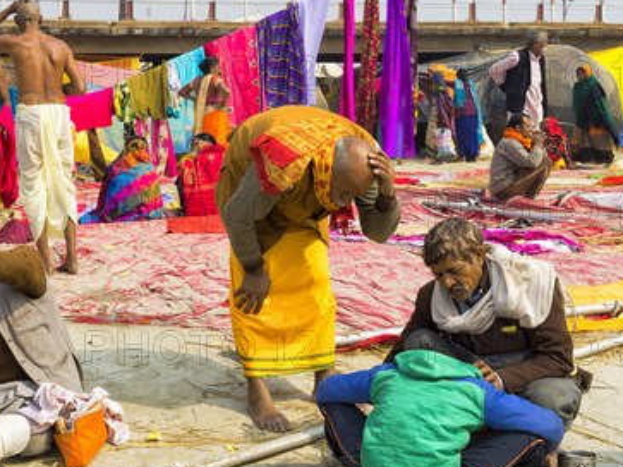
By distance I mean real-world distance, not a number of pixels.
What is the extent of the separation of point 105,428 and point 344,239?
4048 mm

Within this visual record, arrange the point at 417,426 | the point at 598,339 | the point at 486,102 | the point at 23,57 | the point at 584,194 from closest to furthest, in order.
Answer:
the point at 417,426, the point at 598,339, the point at 23,57, the point at 584,194, the point at 486,102

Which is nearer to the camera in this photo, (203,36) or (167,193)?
(167,193)

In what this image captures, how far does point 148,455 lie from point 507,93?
1407 cm

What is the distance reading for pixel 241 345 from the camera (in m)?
4.47

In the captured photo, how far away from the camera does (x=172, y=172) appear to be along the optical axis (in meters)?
14.3

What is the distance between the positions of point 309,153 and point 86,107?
295 inches

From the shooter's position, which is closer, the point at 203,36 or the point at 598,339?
the point at 598,339

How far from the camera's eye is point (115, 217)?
935 cm

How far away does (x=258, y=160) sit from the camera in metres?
4.08

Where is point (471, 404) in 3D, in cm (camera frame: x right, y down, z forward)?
(51, 55, 350)

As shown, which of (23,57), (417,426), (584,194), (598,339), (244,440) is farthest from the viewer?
(584,194)

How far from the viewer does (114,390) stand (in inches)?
190

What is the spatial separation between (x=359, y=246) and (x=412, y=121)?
25.8ft

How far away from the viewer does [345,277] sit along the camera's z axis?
670 centimetres

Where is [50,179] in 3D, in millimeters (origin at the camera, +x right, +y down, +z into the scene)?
(-1654, -344, 6827)

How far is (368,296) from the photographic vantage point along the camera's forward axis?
6310 millimetres

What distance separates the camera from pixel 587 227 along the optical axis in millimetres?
8967

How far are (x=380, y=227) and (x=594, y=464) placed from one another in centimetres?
127

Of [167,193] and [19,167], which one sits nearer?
[19,167]

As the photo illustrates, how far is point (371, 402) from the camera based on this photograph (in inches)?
145

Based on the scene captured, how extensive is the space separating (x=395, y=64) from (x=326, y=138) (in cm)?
1119

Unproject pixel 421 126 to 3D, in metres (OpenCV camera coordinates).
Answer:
(1.87, -1.83, 18.70)
